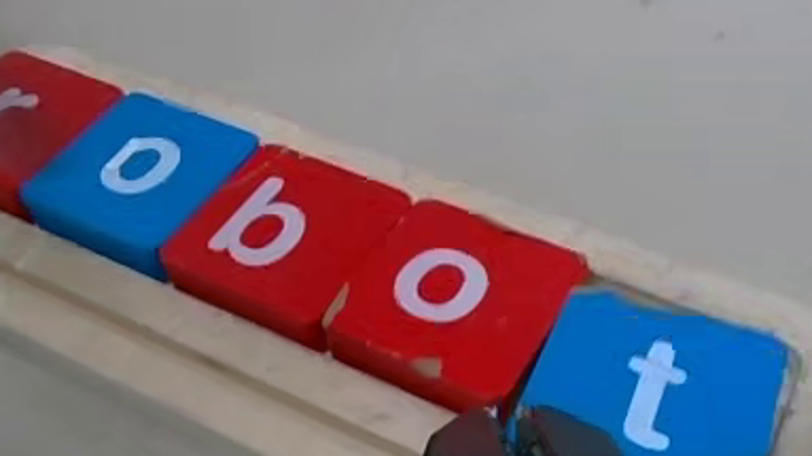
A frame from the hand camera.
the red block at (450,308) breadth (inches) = 1.2
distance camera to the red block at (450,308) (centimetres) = 12.6
